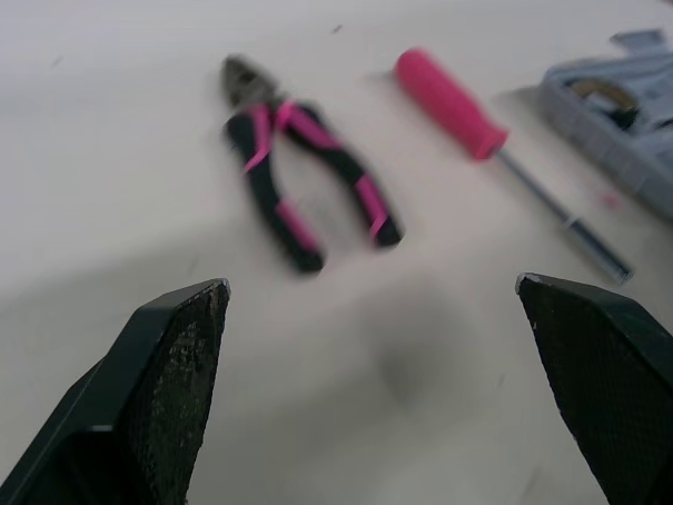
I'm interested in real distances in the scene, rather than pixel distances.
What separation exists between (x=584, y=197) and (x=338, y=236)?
5.00 inches

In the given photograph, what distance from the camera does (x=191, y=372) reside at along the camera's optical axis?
0.077 m

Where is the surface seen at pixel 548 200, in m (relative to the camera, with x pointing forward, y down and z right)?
(0.204, -0.024, 0.100)

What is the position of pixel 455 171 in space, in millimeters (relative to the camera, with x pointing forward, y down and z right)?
(213, -39, 58)

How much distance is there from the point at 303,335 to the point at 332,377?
18mm

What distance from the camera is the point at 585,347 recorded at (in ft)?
0.254

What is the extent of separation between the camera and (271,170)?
18.6 cm

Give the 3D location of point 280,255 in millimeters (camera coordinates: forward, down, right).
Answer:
(168, 1, -21)

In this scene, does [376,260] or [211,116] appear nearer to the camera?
[376,260]

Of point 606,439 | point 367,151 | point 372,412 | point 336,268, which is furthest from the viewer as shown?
point 367,151

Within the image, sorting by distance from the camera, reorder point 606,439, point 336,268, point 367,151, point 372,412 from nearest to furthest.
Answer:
point 606,439, point 372,412, point 336,268, point 367,151

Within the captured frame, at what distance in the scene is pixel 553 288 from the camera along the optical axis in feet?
0.290

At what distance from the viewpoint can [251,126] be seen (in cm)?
19.7

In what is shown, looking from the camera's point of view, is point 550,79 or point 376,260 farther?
point 550,79

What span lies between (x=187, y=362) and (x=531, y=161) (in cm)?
20.7

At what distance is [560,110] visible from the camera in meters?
0.245

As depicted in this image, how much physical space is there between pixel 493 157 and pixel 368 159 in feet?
0.214

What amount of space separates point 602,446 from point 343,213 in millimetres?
131

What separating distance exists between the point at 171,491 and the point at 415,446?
0.268 feet

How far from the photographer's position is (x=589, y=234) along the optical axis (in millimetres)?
192

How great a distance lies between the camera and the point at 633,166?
21.9cm

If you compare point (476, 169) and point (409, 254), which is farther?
point (476, 169)

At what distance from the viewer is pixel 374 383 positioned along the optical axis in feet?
0.464
